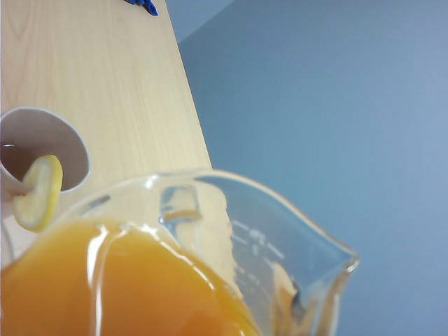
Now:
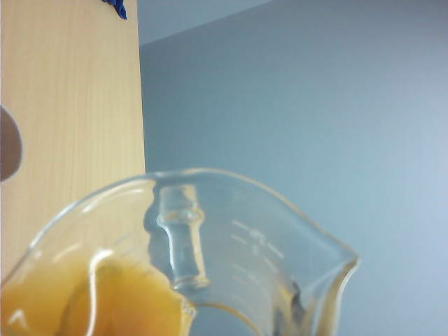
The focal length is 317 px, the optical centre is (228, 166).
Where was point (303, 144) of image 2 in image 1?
[369, 93]
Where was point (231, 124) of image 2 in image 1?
[285, 94]
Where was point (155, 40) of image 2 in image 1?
[193, 32]
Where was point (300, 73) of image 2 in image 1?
[349, 17]
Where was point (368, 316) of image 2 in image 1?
out of view
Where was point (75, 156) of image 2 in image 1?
[141, 154]
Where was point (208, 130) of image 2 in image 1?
[263, 106]
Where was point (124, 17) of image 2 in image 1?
[155, 14]
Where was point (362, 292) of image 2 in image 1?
out of view
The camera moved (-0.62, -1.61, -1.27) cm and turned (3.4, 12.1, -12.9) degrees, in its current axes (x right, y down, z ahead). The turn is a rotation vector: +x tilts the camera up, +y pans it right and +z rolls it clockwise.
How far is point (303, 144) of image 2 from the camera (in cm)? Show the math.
In image 1: (369, 93)
Lens distortion: small
Corrected for the turn = (369, 93) rotated by (-3.4, -12.1, 12.9) degrees = (304, 140)
Shift in y = 140 - 144 = -4 px, too small to triangulate
Depth ~ 157.6 cm
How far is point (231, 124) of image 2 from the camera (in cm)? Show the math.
In image 1: (285, 94)
Lens distortion: small
Corrected for the turn = (285, 94) rotated by (-3.4, -12.1, 12.9) degrees = (230, 121)
Shift in y = 121 - 124 = -3 px, too small to triangulate
Depth ~ 175.9 cm
